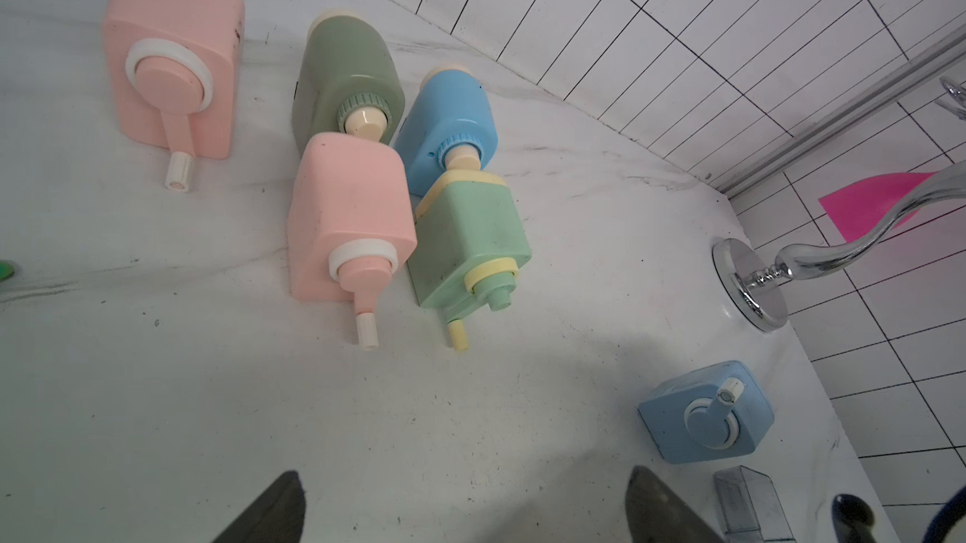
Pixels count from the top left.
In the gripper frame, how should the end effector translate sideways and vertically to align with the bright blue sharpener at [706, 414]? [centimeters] 19.6 cm to the right, 13.6 cm down
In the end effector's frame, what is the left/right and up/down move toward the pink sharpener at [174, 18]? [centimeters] 13.1 cm to the left, 10.6 cm up
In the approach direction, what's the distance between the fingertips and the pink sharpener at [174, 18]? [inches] roughly 5.9 in
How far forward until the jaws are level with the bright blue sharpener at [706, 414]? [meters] roughly 0.150 m
